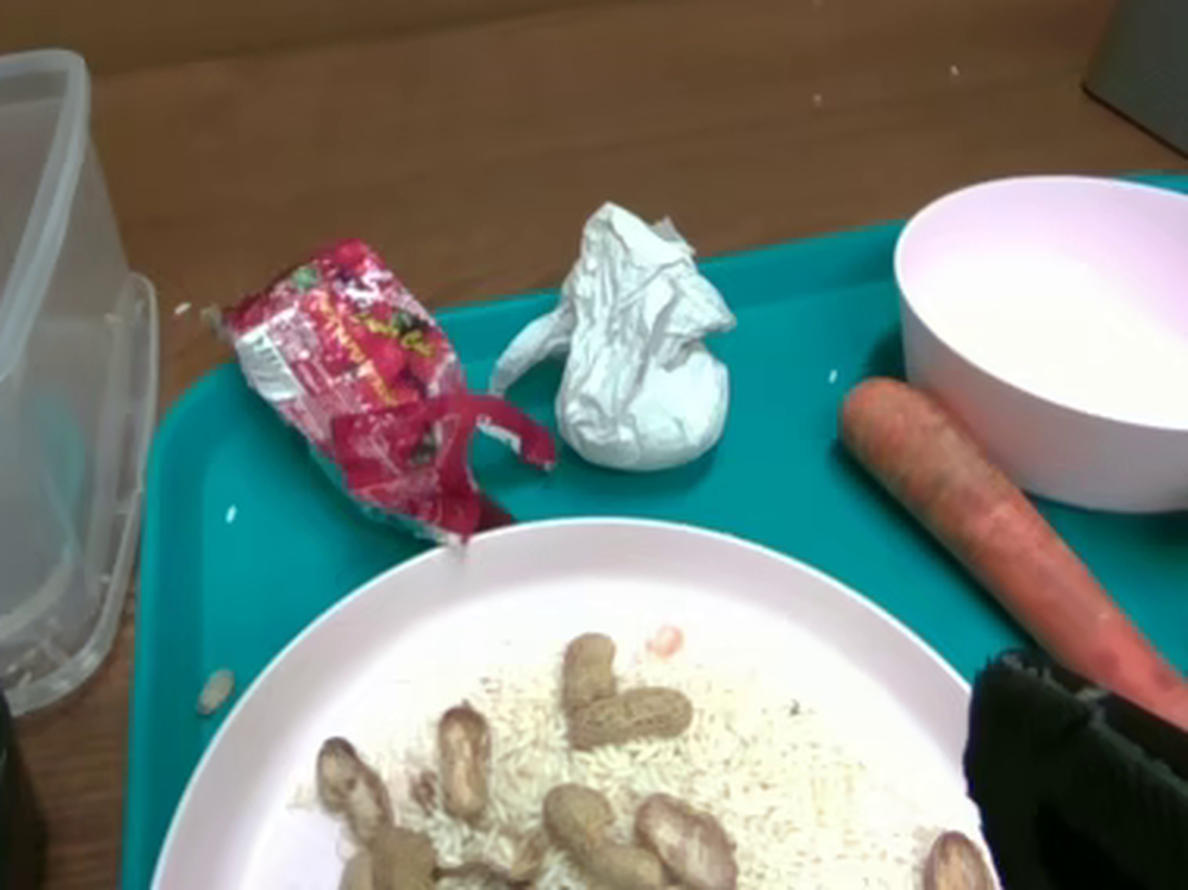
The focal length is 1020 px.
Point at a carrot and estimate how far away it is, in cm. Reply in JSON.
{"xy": [907, 440], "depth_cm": 28.0}
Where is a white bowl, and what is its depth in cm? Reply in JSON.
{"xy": [1136, 336], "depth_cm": 31.9}
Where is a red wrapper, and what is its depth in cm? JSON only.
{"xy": [343, 346], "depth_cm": 32.4}
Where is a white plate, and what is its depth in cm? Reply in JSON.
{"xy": [594, 575], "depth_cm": 27.1}
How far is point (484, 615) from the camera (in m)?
0.266
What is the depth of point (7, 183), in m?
0.363
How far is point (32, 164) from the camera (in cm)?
35.9
